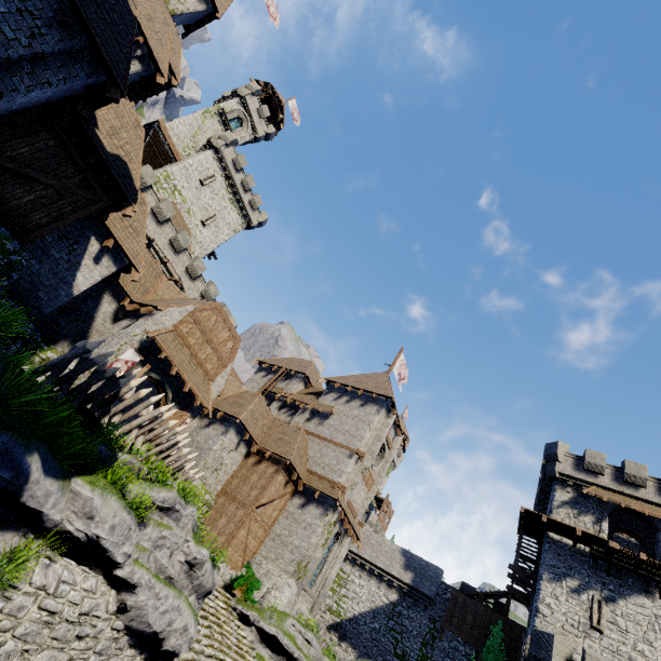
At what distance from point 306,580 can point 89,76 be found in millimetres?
25774

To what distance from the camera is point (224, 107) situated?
144 ft

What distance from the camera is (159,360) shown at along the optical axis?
18.1 m

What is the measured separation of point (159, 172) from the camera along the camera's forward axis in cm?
3674

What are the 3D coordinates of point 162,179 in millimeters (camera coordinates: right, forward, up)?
(-17790, 36313, 15902)

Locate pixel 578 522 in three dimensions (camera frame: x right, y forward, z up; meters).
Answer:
(18.60, 26.18, -14.42)

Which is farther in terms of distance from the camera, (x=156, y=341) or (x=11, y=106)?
(x=156, y=341)

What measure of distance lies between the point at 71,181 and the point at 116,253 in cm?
460

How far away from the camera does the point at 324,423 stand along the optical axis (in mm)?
28556

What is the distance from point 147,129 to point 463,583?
58087 mm

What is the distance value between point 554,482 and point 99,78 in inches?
1460

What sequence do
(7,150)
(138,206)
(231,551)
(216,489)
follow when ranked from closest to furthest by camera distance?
(7,150) < (138,206) < (231,551) < (216,489)

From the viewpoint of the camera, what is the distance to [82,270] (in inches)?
571

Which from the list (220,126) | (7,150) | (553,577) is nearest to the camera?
(7,150)

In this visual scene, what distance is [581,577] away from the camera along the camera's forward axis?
78.0 feet

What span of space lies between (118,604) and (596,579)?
29.1 metres

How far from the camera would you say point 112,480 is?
29.7 ft

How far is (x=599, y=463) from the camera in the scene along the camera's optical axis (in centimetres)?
2794

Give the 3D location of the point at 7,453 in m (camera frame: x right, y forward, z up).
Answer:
(-5.40, 5.70, -2.04)

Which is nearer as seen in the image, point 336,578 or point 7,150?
point 7,150

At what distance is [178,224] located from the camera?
3751cm

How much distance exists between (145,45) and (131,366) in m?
14.3

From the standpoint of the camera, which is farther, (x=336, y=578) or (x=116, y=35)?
(x=336, y=578)
